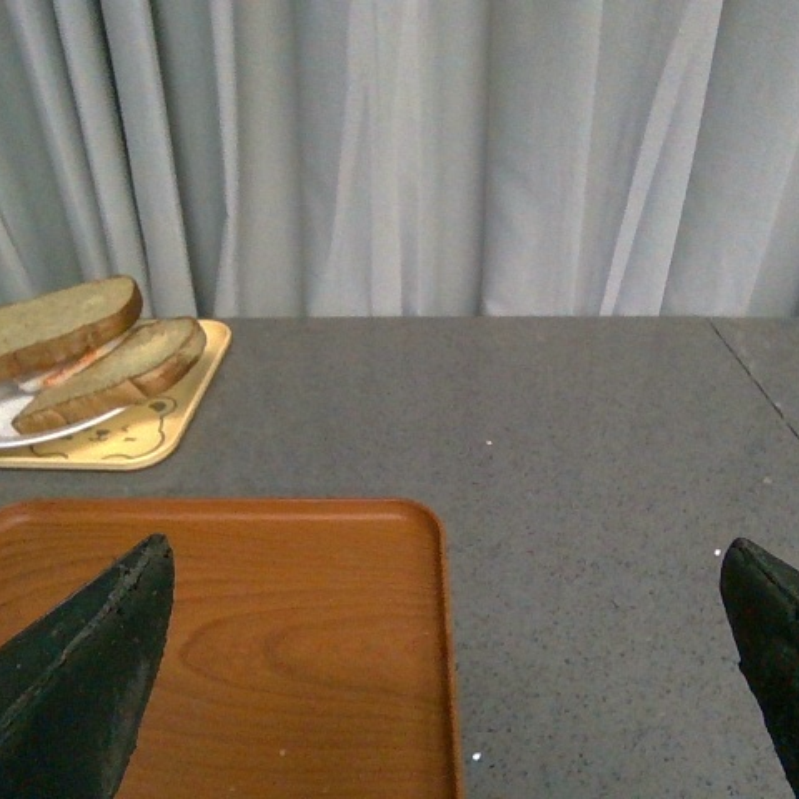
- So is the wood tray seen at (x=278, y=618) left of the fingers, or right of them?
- left
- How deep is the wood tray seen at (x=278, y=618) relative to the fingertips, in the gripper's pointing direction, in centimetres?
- 18.9 cm
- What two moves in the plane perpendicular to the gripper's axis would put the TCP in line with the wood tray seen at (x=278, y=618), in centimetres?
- left: 7.3 cm / down: 22.2 cm
